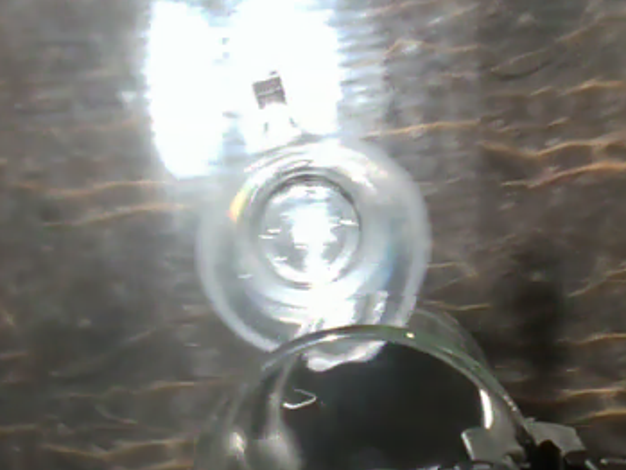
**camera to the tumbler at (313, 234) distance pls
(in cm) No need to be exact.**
45

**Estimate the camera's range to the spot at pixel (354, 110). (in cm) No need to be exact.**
46

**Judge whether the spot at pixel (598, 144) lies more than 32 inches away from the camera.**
Nope

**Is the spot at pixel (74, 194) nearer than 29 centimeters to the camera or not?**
Nope

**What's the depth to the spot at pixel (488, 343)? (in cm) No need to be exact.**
47

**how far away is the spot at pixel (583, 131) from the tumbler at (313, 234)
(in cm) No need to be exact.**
17

